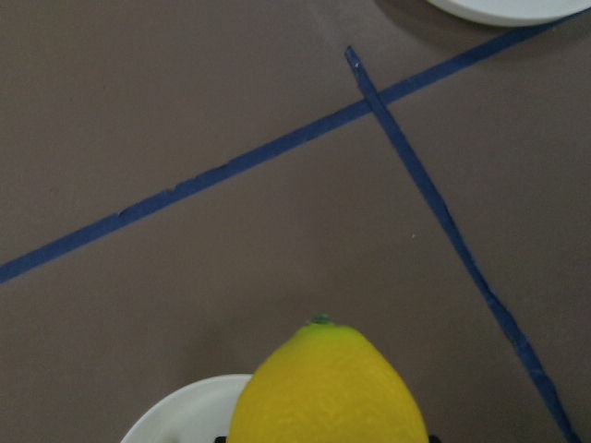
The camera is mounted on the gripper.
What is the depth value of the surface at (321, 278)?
Roughly 24.8 centimeters.
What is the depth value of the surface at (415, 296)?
Roughly 25.0 centimeters.
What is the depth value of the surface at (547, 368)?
Roughly 24.5 centimeters.
